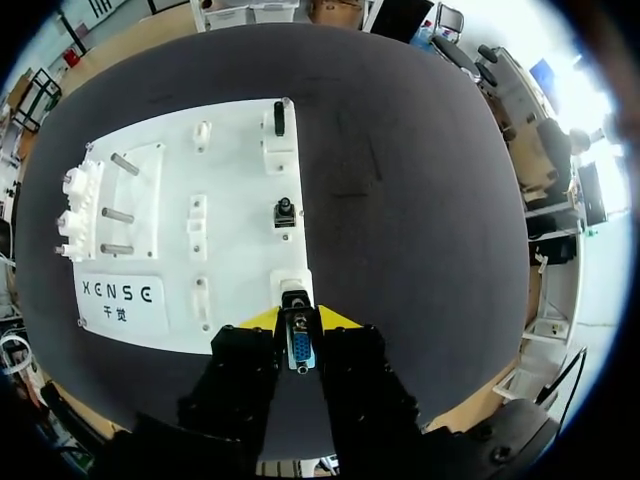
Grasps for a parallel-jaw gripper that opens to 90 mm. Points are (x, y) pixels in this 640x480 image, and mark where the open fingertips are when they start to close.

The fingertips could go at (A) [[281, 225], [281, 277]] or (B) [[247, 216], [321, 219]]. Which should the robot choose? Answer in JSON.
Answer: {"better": "B", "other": "finger_hits_object"}

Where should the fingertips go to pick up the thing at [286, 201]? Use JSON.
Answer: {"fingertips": [[261, 217], [307, 217]]}

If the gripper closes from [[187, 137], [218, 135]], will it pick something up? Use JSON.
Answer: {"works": true}

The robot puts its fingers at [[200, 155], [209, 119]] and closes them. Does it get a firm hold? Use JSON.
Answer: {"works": true}

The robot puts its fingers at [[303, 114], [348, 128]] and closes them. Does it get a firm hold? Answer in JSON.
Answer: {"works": false, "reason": "misses"}

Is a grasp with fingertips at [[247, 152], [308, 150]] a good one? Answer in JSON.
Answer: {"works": false, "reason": "misses"}

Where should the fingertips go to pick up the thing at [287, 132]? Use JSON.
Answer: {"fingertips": [[251, 137], [305, 127]]}

